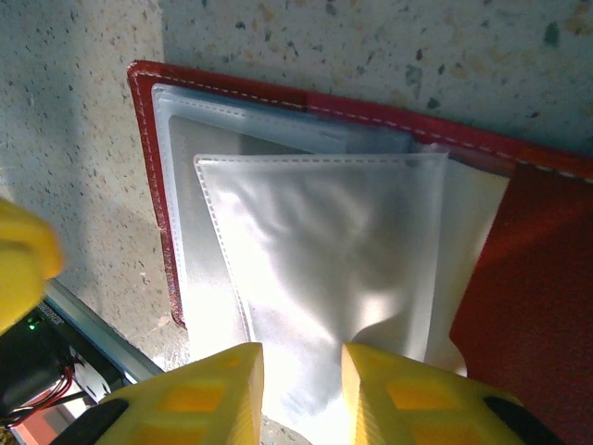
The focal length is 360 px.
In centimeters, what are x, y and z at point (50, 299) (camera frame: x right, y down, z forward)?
(-20.0, 5.9, 29.0)

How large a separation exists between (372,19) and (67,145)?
153mm

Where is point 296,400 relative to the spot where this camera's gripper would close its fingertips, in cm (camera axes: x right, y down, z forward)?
(-0.2, 2.0, 2.0)

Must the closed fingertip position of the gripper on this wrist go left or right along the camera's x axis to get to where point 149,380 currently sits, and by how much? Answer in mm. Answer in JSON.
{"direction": "left", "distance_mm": 30}

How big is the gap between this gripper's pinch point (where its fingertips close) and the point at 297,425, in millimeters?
42

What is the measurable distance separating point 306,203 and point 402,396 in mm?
43

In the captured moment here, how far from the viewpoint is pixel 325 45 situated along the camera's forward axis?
0.07 m

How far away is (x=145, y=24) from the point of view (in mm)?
102

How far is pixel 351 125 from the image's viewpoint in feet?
0.23

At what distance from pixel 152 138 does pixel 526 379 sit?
11.4cm

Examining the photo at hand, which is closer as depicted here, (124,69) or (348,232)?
(348,232)

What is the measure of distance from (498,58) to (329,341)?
2.82 inches

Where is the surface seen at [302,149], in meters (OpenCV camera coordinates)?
(0.001, -0.016, 0.076)

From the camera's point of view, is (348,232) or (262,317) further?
(262,317)

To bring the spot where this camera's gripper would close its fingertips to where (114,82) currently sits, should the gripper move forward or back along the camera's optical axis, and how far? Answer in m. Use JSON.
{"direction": "forward", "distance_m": 0.029}

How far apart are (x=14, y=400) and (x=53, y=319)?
63 millimetres

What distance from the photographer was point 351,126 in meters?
0.07

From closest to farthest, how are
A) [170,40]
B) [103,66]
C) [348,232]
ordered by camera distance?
[348,232] < [170,40] < [103,66]

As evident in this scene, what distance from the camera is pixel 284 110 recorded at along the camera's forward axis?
0.08m

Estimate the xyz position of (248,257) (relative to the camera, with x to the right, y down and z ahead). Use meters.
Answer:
(-0.013, 0.008, 0.096)

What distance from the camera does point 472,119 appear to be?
2.48 inches

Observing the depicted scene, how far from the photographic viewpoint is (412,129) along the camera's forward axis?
6.5 centimetres

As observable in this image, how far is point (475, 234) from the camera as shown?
0.212 feet

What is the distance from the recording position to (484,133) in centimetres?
6.1

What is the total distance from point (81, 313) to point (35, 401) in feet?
0.37

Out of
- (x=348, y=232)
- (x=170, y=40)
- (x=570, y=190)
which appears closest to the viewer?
(x=570, y=190)
